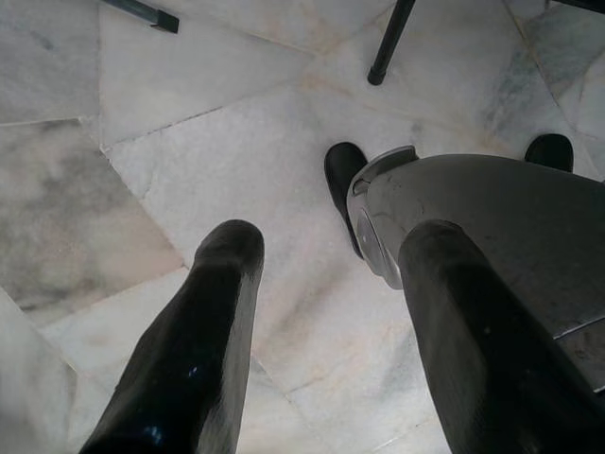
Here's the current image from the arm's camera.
Between the surface at (578,65) and the surface at (277,116), how far is it?
roughly 43.8 cm
What's the depth to the surface at (578,65)?
roughly 54.1 cm
What's the distance from my viewpoint to the surface at (552,43)?
roughly 54.0 cm
How much extra distance from the camera does the surface at (394,355) have compared with the surface at (320,31)?
roughly 10.6 cm
Is the surface at (112,204) out past 32 cm from the camera? Return a boolean.
true
What depth would a depth sensor at the camera report for the surface at (540,122)?
roughly 56.6 cm
Estimate the camera's range to the surface at (277,116).
roughly 57.0 cm
